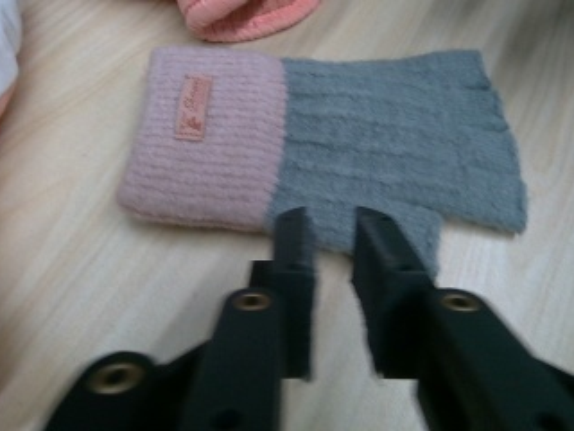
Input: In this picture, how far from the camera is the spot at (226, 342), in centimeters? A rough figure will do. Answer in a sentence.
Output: The camera sees the spot at (226, 342) at a depth of 6 centimeters.
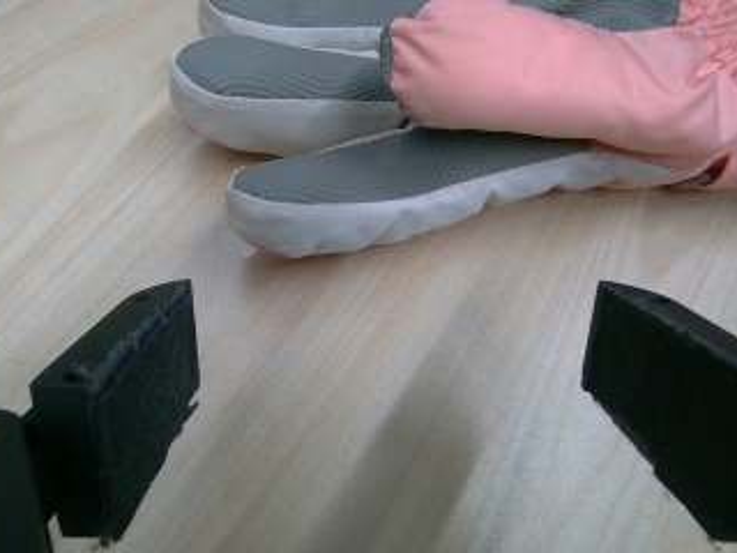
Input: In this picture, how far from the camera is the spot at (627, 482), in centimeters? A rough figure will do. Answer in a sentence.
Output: The camera sees the spot at (627, 482) at a depth of 13 centimeters.
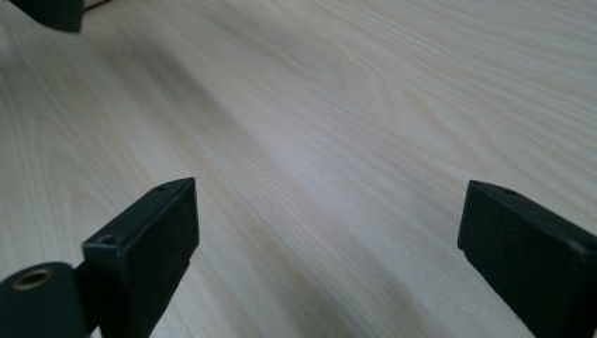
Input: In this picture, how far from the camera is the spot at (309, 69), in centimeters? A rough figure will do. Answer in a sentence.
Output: The camera sees the spot at (309, 69) at a depth of 21 centimeters.
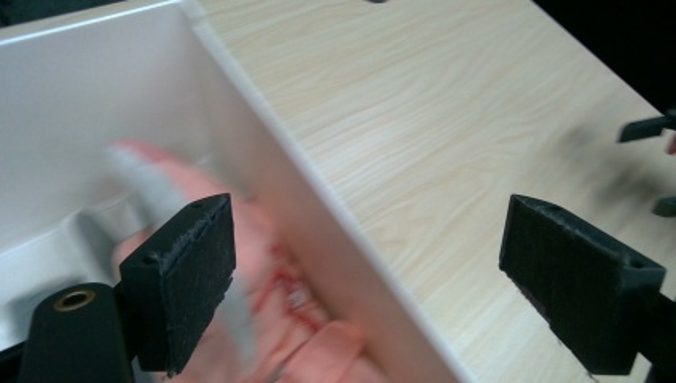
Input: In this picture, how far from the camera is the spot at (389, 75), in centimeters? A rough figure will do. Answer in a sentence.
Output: The camera sees the spot at (389, 75) at a depth of 40 centimeters.
